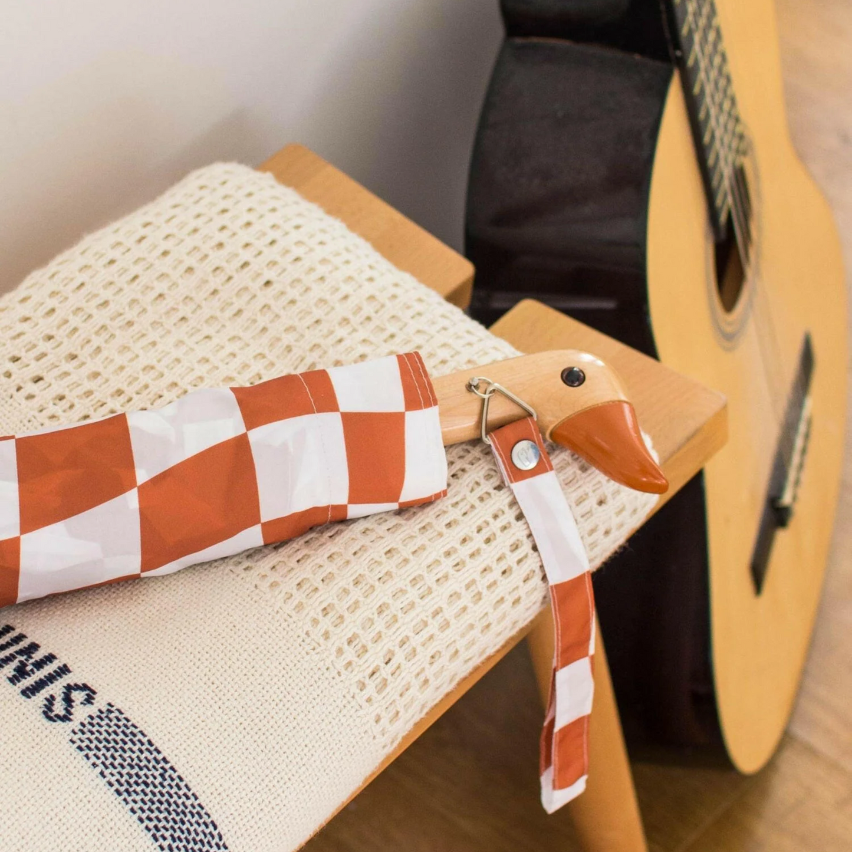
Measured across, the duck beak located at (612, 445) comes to 2.7 cm.
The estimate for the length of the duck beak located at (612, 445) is 4.8 cm.
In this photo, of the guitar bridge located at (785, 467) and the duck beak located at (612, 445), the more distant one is the guitar bridge.
